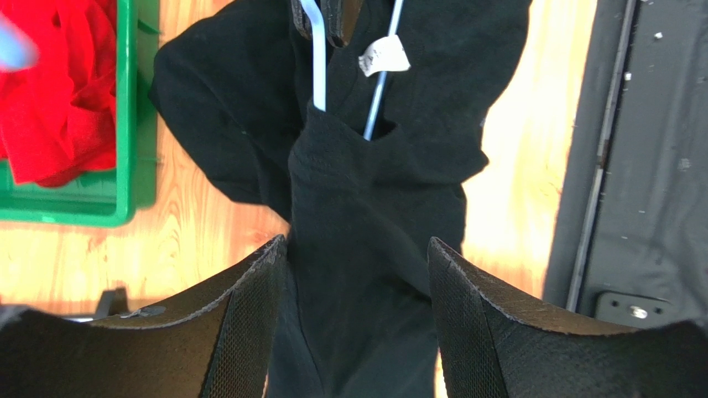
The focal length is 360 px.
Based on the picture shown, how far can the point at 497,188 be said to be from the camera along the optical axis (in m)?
0.351

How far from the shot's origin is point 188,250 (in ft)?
1.225

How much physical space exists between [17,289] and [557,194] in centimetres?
57.7

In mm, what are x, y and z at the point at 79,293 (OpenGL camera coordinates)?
(-302, -99, -384)

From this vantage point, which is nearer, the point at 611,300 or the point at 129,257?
the point at 611,300

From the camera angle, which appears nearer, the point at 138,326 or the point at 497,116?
the point at 138,326

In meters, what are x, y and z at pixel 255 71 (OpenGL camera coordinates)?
(-0.084, 0.106, -0.289)

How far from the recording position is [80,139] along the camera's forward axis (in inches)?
11.80

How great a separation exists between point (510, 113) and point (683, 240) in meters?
0.204

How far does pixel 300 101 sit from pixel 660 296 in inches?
15.18

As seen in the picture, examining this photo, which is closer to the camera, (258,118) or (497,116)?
(258,118)

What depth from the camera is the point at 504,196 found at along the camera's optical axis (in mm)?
351

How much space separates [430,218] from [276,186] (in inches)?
5.62

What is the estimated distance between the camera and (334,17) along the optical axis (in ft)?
0.377

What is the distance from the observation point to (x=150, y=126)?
35.3 cm

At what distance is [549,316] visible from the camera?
7.5cm

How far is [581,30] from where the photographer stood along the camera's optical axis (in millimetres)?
337
